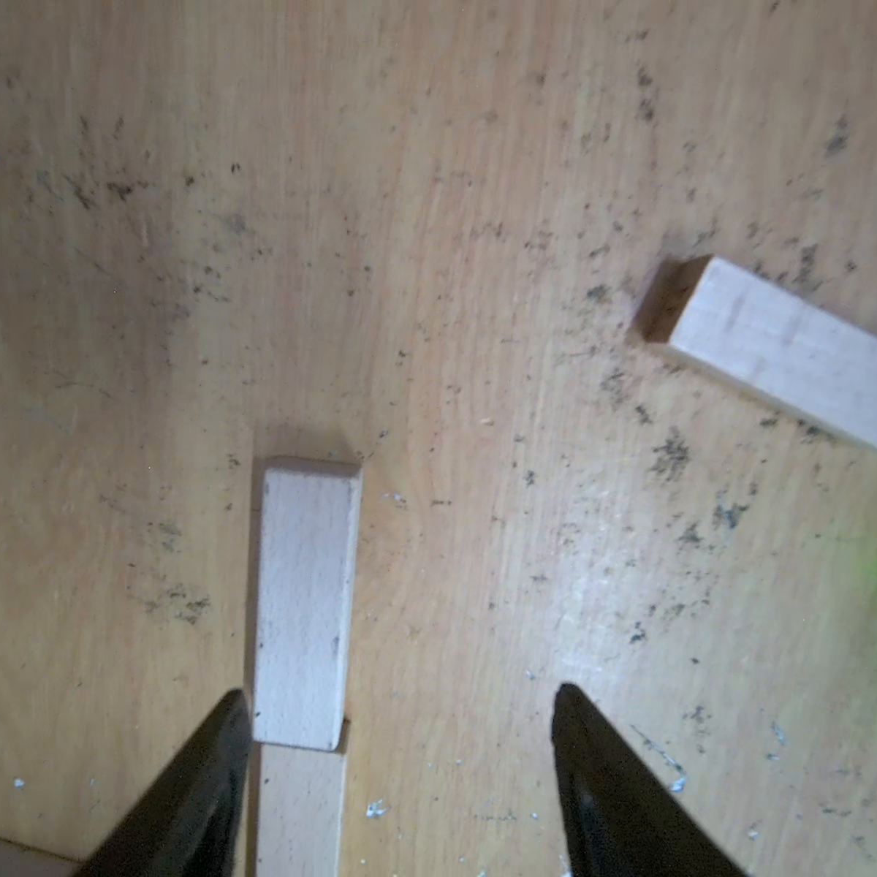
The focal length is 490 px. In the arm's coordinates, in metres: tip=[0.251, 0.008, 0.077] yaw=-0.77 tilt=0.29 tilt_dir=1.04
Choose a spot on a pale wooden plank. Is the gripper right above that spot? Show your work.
Pale wooden plank: pixel (311, 495)
Spot straight below the gripper: (407, 556)
Offset right in the image ~ -0.029 m
Offset up in the image ~ 0.023 m
Image right, in the arm's axes = (cos(yaw), sin(yaw)) = (cos(-0.77), sin(-0.77)) = (0.718, -0.696)
Image up, in the arm's axes = (-sin(yaw), cos(yaw)) = (0.696, 0.718)
Move = offset right * image right + offset up * image up = -0.029 * (0.718, -0.696) + 0.023 * (0.696, 0.718) = (-0.005, 0.037) m
Goal = tip + move = (0.251, 0.008) + (-0.005, 0.037) = (0.246, 0.045) m
Length of the move = sqrt((-0.005)**2 + 0.037**2) = 0.037 m
Lined up (within 0.02 m)? 0.037 >= 0.02, so no
